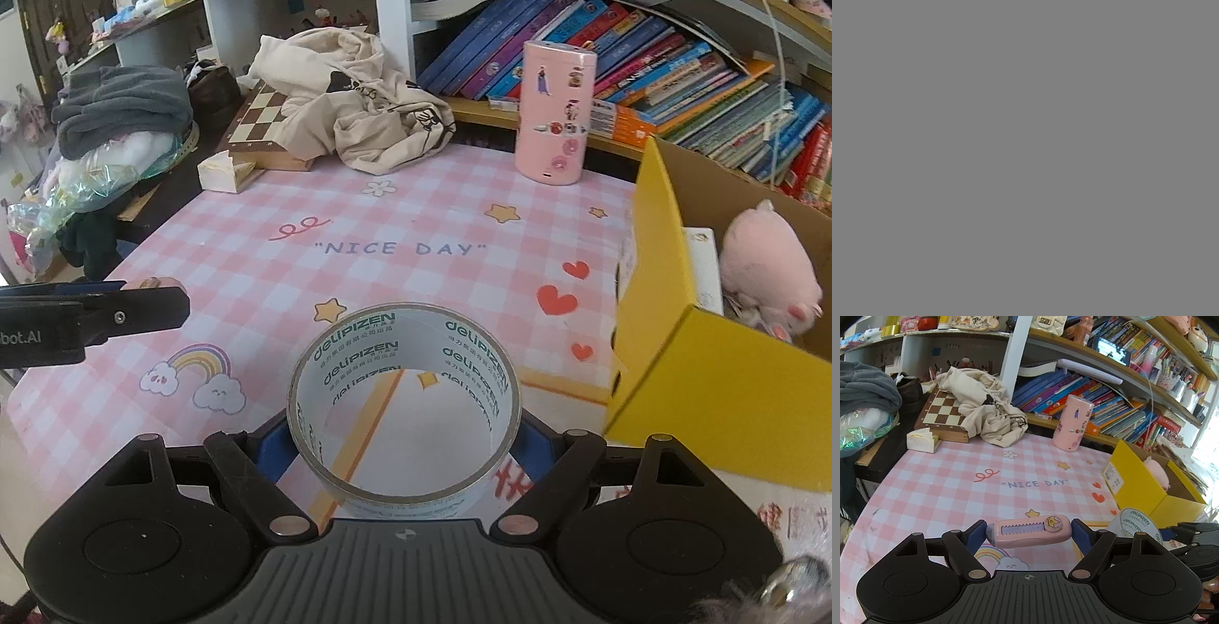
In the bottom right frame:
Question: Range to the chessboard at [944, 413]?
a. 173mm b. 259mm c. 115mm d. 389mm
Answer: d

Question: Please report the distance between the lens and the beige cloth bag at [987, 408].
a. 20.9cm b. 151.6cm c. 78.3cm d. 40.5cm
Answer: d

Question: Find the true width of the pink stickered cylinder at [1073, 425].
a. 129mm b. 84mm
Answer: b

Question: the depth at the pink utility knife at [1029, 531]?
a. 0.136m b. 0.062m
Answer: a

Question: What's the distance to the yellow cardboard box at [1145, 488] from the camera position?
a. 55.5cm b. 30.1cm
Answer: b

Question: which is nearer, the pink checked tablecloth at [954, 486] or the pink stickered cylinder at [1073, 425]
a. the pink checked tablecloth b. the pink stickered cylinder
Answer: a

